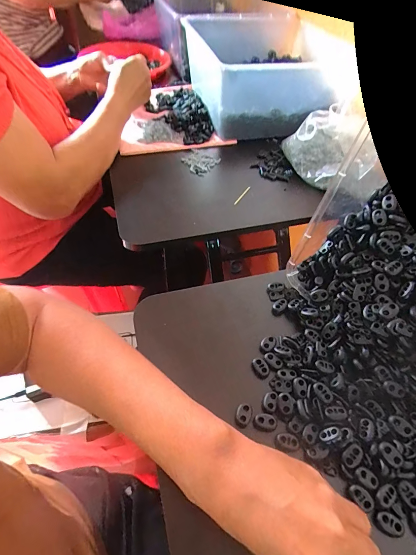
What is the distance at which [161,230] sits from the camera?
464 mm

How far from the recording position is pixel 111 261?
2.566 feet

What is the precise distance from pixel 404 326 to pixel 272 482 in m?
0.207

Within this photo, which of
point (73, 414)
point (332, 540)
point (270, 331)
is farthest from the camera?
point (73, 414)

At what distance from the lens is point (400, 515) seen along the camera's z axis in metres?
0.265

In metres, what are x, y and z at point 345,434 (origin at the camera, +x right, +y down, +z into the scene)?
(0.127, 0.145, 0.287)

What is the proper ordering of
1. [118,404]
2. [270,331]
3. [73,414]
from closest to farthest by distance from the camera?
[118,404] < [270,331] < [73,414]

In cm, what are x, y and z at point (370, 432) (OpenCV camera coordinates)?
(15.1, 14.5, 28.8)

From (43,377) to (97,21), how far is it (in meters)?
1.436

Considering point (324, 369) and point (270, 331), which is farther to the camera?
point (270, 331)

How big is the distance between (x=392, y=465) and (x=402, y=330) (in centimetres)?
12.4

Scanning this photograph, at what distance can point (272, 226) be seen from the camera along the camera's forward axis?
506mm

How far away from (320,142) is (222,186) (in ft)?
0.658

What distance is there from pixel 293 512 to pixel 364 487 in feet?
0.368

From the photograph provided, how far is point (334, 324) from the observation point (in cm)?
35.1

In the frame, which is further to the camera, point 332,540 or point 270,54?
point 270,54

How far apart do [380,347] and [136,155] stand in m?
0.522

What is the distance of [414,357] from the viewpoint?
0.313 meters

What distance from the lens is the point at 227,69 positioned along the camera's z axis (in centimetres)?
50.5

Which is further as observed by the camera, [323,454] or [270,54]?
[270,54]

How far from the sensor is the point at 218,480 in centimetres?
21.2

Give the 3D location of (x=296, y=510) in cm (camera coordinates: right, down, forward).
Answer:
(5.7, 15.0, 20.1)

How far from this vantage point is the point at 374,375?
0.316 metres
